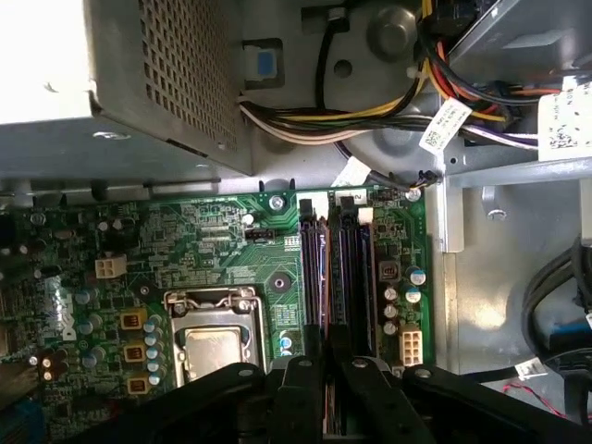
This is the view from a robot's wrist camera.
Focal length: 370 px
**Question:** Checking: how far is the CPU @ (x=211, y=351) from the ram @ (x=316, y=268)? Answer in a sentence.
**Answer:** It's about 2.9 inches.

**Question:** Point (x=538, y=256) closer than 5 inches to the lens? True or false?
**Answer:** false

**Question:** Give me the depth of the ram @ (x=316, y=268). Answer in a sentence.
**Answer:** The camera is 7.6 inches from the ram @ (x=316, y=268).

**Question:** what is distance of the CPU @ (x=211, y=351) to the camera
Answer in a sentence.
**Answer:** The CPU @ (x=211, y=351) sits about 7.9 inches away.

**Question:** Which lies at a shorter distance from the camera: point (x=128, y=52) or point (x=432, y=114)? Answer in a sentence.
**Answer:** That's point (x=128, y=52).

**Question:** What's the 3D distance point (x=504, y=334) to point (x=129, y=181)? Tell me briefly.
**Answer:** About 9.0 inches apart.

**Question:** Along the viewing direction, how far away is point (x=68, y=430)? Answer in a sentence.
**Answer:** Its depth is about 8.3 inches.

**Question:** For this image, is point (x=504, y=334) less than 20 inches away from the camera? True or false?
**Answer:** true

